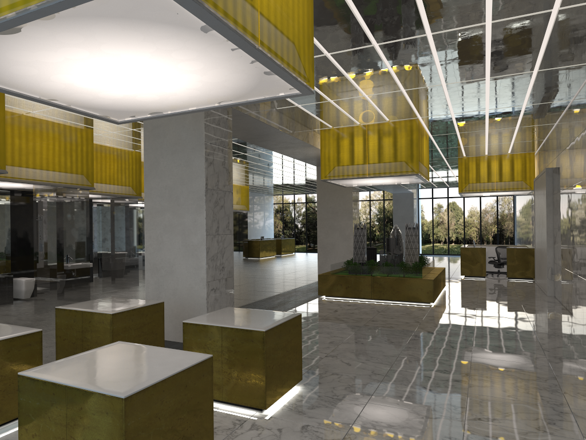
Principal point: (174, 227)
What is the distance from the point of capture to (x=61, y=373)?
4.58 meters

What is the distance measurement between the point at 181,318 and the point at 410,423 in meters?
5.39

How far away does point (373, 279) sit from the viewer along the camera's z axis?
53.7 ft

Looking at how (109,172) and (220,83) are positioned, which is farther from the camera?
(109,172)

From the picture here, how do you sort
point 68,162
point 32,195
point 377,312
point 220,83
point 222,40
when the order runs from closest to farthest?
point 222,40
point 220,83
point 377,312
point 68,162
point 32,195

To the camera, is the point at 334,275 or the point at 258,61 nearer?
the point at 258,61

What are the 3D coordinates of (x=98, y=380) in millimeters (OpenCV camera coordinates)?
(-689, 1368, 4381)

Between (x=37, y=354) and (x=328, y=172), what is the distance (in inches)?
513

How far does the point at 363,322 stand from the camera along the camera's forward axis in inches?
505

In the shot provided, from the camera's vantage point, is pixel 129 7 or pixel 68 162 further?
pixel 68 162

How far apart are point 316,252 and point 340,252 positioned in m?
26.8

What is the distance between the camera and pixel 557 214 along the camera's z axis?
16.3m

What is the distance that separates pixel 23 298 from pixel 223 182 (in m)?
9.35

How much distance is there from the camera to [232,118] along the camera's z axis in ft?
38.0

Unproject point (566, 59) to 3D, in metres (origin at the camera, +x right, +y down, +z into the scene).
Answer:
(8.04, -3.43, 10.01)

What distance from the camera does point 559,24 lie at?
8.26 m

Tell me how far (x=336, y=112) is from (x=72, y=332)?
1033 cm

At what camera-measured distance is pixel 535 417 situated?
20.9 feet

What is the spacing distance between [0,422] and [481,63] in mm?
11161

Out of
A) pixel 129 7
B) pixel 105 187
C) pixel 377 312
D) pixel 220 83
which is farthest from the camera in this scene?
pixel 105 187

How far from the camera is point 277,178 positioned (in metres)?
33.5

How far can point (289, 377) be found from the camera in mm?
7251

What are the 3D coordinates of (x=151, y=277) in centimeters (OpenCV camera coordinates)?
(-52, 115, 1120)
